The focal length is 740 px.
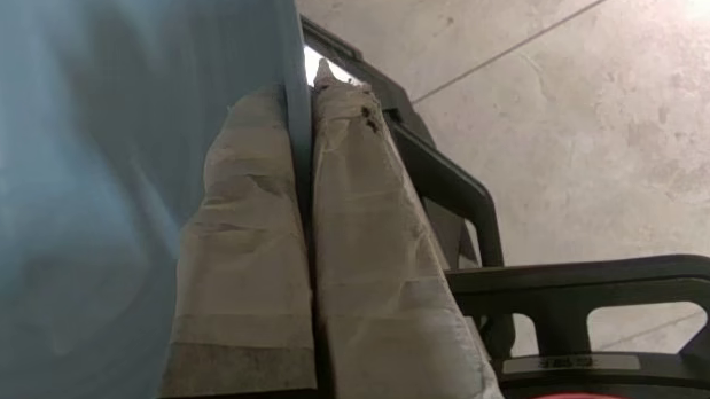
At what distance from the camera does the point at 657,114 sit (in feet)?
2.535

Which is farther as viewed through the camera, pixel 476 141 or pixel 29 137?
pixel 476 141

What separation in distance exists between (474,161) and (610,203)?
0.459ft

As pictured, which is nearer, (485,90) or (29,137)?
(29,137)

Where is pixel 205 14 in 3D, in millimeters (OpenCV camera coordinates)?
(-31, -38, 148)

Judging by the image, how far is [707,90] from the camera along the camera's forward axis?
759 millimetres

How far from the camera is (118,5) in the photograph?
0.154 metres

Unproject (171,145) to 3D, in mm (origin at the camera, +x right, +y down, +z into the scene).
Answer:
(-41, -12, 161)

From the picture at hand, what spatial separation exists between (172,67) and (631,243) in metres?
0.733

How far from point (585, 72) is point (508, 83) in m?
0.073

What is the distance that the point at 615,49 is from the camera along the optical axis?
30.08 inches

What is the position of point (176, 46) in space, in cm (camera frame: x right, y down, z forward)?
(-3.8, -3.3, 15.4)

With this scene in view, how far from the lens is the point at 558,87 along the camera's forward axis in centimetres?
78.4

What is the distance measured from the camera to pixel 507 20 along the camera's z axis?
776 millimetres

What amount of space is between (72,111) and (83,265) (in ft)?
0.126

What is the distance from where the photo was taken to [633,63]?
0.764 metres

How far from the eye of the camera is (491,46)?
2.577 ft

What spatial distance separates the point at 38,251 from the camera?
177mm

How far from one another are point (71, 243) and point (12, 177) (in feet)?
0.073
